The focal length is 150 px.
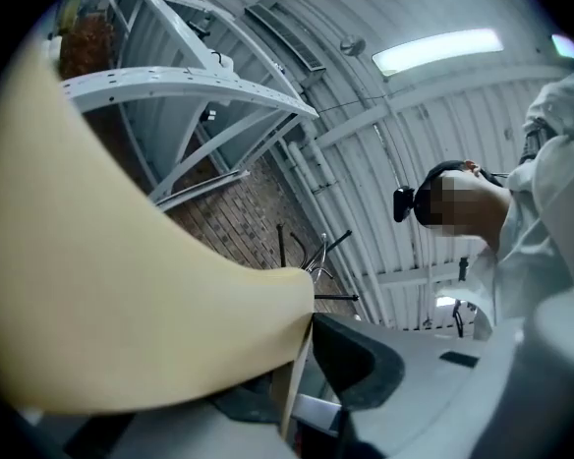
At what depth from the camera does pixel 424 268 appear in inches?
57.63

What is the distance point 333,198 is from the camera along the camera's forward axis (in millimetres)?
1376

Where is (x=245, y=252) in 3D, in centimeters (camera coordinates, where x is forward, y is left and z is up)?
(93.8, 27.1, -14.5)

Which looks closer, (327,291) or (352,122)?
(352,122)

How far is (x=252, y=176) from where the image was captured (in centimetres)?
116.3

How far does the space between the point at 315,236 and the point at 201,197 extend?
1.192 metres

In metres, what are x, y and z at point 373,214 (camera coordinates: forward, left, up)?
(1.585, -1.017, 0.185)

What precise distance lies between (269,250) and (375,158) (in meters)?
1.373

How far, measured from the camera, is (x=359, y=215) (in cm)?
167.7

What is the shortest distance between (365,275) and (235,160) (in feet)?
6.364

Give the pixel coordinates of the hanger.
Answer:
[127, 282]

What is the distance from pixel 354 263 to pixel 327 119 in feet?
5.234

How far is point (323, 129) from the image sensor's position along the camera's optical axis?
4.600ft

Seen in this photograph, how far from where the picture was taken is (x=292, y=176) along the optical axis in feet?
5.247

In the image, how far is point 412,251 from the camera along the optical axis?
1520mm

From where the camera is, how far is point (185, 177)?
29.93 inches

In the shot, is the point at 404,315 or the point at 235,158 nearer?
the point at 235,158

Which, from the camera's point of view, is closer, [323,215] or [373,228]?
[323,215]
